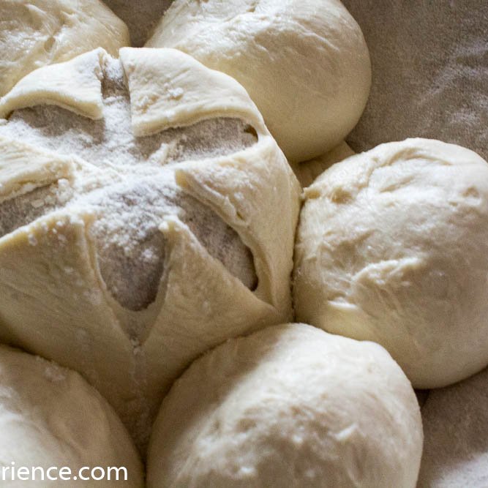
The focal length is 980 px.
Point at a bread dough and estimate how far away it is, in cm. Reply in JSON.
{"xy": [128, 221], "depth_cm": 38.1}
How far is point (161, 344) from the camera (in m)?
0.395
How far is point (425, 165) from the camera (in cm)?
42.1
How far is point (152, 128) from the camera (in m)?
0.394
